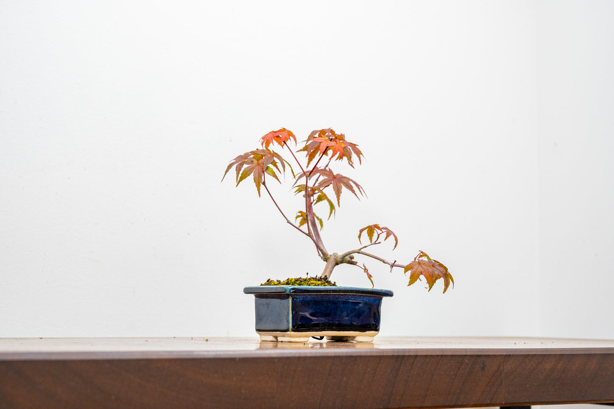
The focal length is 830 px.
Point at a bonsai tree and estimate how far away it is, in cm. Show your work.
Position in the image: (323, 194)
Edge pixels: (260, 141), (444, 292)
Apparent size = sqrt((444 - 260)**2 + (292 - 141)**2) = 238 px
True size ~ 24.2 cm
Distance from the camera = focal length * true size / apparent size = 830 * 24.2 / 238 = 84.4 cm
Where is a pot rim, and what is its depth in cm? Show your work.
Position in the image: (315, 290)
Edge pixels: (243, 289), (393, 293)
Apparent size = sqrt((393 - 243)**2 + (293 - 289)**2) = 150 px
True size ~ 13.9 cm
Distance from the camera = focal length * true size / apparent size = 830 * 13.9 / 150 = 76.9 cm
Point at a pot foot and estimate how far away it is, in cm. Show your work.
Position in the image: (284, 338)
Edge pixels: (260, 338), (308, 339)
Apparent size = sqrt((308 - 260)**2 + (339 - 338)**2) = 48 px
True size ~ 4.5 cm
Distance from the camera = focal length * true size / apparent size = 830 * 4.5 / 48 = 77.8 cm
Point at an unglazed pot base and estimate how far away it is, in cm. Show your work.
Position in the image: (318, 333)
Edge pixels: (260, 336), (378, 332)
Apparent size = sqrt((378 - 260)**2 + (336 - 332)**2) = 118 px
True size ~ 11.1 cm
Distance from the camera = focal length * true size / apparent size = 830 * 11.1 / 118 = 78.1 cm
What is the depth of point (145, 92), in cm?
109.7
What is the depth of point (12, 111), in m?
1.015
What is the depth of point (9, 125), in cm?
101.0
